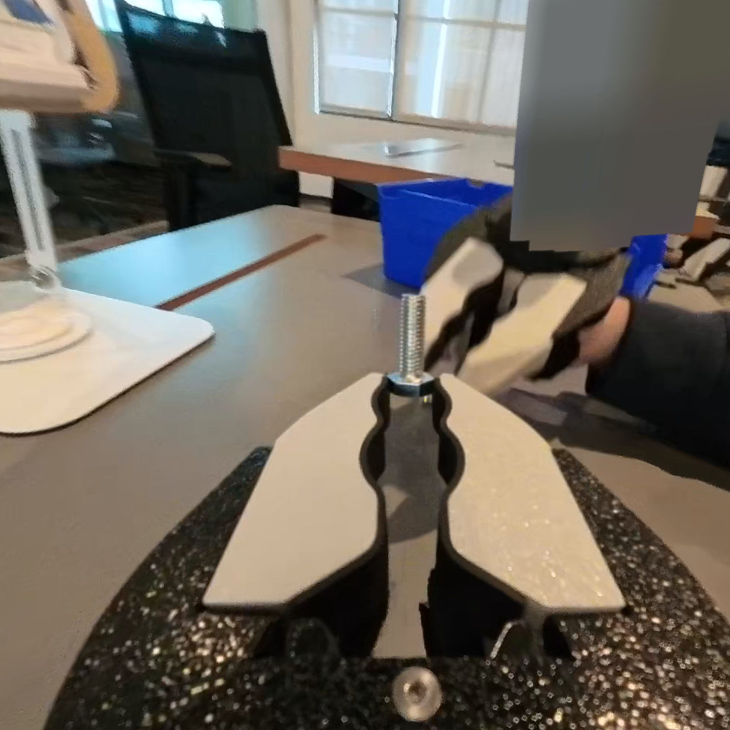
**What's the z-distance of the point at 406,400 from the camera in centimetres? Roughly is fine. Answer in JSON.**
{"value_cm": 30}

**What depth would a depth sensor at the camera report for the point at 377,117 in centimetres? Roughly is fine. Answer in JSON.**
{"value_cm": 397}

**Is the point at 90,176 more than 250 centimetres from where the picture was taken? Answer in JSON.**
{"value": true}

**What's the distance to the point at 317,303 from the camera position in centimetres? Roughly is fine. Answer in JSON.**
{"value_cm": 45}

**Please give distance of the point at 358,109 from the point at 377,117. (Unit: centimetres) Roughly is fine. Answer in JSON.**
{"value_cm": 21}

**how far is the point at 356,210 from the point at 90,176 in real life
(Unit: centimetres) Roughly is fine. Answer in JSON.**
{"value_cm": 287}

